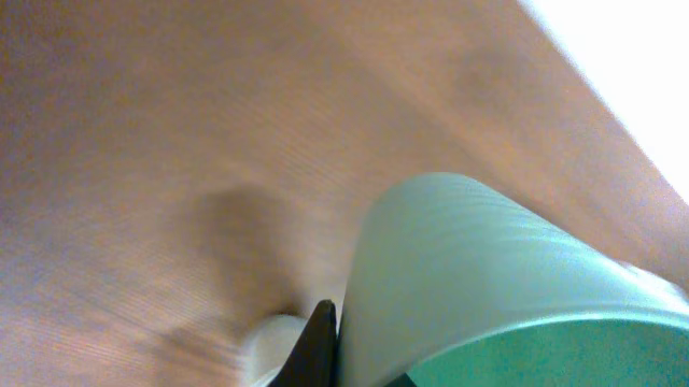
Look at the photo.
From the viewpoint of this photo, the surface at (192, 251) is 25.4 cm away.
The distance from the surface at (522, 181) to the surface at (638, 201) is 19.8 cm.
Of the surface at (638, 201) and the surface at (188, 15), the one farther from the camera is the surface at (638, 201).
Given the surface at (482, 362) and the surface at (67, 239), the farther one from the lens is the surface at (67, 239).
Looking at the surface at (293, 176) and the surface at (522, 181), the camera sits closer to the surface at (293, 176).
